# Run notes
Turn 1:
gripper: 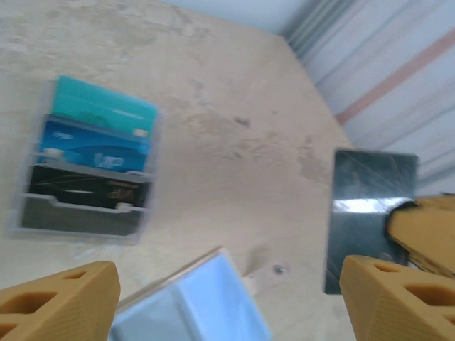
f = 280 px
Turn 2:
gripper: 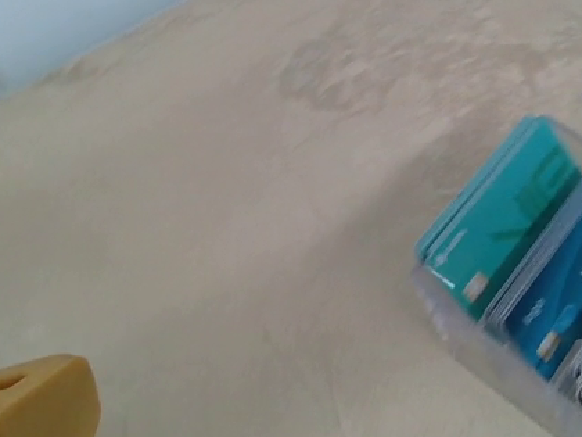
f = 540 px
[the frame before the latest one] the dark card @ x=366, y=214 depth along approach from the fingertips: 6.4 centimeters
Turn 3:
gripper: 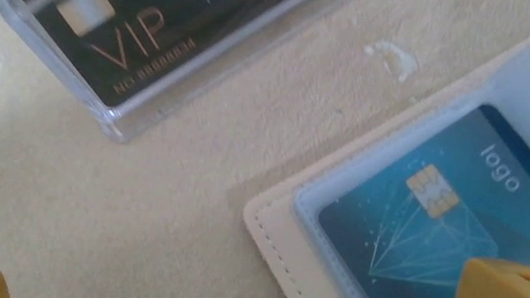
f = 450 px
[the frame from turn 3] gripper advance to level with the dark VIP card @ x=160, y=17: 4.3 centimeters
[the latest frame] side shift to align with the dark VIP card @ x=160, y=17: left by 1.7 centimeters
